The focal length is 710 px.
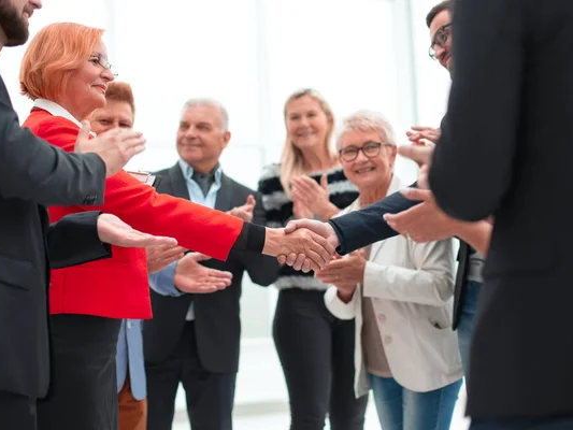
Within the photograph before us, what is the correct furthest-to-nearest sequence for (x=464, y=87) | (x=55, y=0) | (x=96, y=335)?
(x=55, y=0) > (x=96, y=335) > (x=464, y=87)

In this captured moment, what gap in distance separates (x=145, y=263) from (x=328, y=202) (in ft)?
3.93

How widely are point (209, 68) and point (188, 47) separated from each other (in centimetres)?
24

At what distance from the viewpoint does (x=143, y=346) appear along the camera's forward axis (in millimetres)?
2993

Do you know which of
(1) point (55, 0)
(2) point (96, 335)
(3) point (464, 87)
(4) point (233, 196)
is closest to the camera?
(3) point (464, 87)

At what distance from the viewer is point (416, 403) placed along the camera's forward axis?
237 centimetres

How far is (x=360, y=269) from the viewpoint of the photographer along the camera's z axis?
250cm

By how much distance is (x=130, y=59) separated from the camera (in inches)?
228

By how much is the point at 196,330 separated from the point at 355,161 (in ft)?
3.19

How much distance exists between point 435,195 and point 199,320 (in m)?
2.17

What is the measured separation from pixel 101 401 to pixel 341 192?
1.76 m

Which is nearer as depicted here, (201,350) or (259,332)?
(201,350)

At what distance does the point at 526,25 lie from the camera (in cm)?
88

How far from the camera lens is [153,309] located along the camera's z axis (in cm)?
301

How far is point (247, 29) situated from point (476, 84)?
5.46 m

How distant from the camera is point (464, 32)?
89 centimetres

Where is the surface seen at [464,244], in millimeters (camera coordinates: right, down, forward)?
(550, 91, 2185)

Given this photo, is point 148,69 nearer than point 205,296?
No

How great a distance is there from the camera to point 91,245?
176cm

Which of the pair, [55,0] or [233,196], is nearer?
[233,196]

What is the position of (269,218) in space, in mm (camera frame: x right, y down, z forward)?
(-81, 18, 3337)

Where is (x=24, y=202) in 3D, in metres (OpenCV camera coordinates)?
(-0.50, -0.02, 1.37)

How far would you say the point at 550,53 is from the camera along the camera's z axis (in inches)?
34.7
